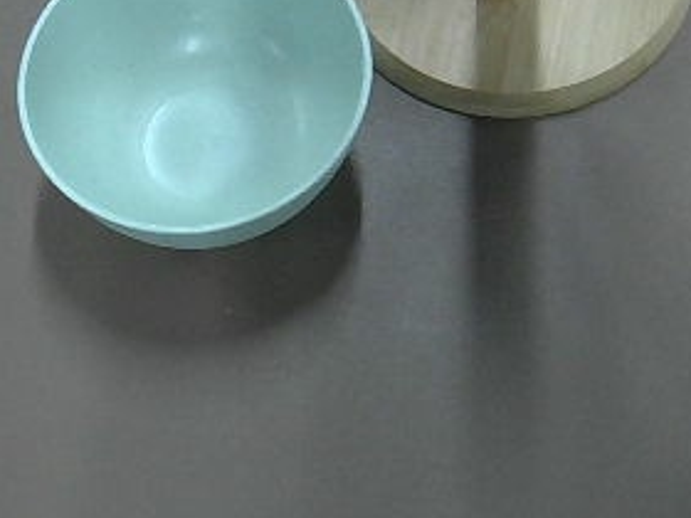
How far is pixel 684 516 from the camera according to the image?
41.9 cm

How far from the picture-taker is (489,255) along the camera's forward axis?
1.508 feet

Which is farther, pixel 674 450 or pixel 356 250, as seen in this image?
pixel 356 250

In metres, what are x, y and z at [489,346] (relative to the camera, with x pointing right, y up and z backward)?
(0.054, -0.034, -0.445)

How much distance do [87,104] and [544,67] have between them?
18.5 centimetres

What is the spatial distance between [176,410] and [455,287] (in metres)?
0.119

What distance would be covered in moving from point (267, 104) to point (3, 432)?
171 mm

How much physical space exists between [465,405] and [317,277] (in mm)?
77

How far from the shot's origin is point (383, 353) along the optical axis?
0.444 metres

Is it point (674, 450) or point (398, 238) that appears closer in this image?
point (674, 450)

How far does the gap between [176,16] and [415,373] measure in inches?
6.95

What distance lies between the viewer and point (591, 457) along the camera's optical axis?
428 mm

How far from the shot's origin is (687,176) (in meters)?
0.471

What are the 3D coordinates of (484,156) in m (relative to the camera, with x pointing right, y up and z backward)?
(0.055, 0.041, -0.477)

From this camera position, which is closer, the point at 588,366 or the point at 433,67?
the point at 588,366

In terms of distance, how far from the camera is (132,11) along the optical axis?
1.526 ft

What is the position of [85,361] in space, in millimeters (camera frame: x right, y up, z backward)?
(-103, -41, -445)

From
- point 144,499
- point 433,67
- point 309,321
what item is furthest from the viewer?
point 433,67

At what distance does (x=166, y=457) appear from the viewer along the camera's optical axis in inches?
16.89

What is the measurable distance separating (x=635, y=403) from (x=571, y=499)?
1.73 inches

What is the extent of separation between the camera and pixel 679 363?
44.1cm

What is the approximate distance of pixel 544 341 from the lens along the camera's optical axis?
44.6 cm

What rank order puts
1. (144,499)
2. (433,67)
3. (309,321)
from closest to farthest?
(144,499) < (309,321) < (433,67)
